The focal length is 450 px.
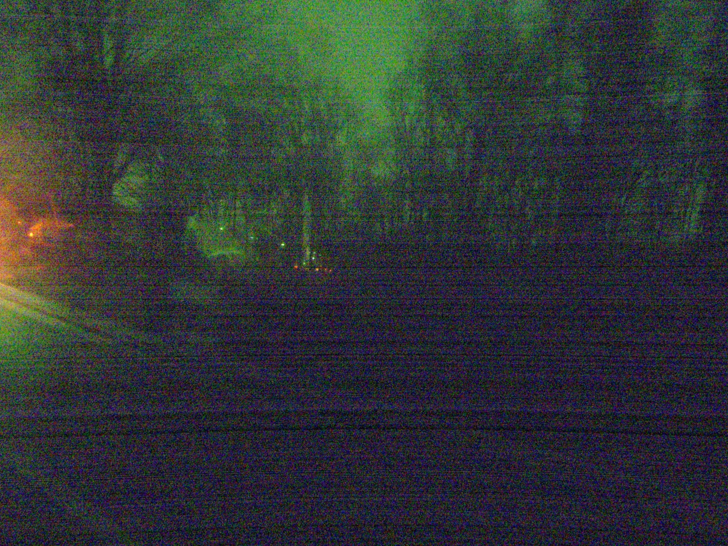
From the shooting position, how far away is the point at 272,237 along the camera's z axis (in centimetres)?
942

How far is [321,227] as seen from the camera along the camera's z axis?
843 cm

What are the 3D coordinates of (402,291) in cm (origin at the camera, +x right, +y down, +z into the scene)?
(60, 28, 702)

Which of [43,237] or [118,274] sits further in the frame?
[43,237]

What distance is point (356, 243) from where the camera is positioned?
7.81m

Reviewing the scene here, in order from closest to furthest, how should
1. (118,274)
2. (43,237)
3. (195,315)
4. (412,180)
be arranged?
(195,315) → (412,180) → (118,274) → (43,237)

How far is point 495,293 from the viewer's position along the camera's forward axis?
6364 mm

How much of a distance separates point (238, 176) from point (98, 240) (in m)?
5.47

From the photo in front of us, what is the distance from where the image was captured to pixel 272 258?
30.5 ft

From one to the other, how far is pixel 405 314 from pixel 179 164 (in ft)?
39.4

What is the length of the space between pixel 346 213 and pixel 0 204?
2623 cm

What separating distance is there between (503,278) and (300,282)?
3642 millimetres

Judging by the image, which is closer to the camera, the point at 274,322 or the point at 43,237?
the point at 274,322

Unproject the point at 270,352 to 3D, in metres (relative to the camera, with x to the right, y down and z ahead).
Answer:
(-1.87, 1.55, 9.18)

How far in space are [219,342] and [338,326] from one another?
3.16 meters

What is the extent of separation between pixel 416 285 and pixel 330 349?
174cm

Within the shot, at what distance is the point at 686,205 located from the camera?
8099mm

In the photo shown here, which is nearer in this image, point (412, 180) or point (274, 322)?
point (412, 180)

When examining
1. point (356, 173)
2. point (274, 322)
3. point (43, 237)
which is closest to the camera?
point (274, 322)

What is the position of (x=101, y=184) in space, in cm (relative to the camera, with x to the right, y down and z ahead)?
(-857, -278, 1533)

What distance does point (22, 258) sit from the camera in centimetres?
1898

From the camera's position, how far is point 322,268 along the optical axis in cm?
778

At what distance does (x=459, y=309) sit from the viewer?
20.4 ft
